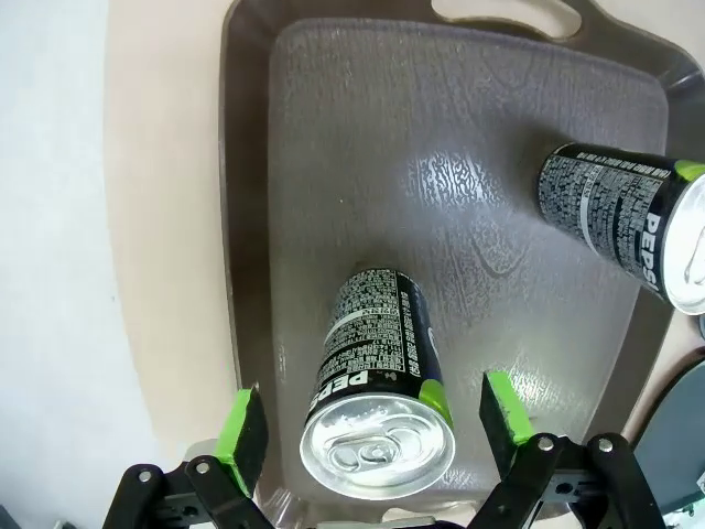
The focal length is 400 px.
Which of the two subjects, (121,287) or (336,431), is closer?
(336,431)

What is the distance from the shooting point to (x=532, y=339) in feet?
0.803

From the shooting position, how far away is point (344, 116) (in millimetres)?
192

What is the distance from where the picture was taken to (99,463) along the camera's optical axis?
0.311m

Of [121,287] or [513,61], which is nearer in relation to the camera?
[513,61]

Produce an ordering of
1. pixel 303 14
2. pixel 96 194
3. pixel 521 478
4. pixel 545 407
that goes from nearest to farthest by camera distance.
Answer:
pixel 521 478
pixel 303 14
pixel 96 194
pixel 545 407

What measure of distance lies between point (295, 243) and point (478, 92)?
5.09 inches

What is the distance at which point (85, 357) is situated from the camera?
257 millimetres

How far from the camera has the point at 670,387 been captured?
0.268 meters

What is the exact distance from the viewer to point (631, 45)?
15.7 cm

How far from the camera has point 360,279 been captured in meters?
0.213

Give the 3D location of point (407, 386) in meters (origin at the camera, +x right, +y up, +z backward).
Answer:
(0.015, -0.032, -0.121)

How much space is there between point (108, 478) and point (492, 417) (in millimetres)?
400

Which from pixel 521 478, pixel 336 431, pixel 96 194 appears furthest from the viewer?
pixel 96 194

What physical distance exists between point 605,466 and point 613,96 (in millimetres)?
206

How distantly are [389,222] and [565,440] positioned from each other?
15.0cm

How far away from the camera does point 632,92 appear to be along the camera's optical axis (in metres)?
0.180

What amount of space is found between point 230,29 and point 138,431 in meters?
0.307

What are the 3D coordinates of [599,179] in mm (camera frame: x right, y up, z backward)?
(99, 44, -140)

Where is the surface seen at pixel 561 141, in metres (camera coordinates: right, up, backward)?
(0.113, 0.080, -0.194)

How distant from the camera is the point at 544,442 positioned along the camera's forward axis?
9.1 cm

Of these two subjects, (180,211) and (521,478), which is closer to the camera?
(521,478)

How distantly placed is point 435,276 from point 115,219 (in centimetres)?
20.0
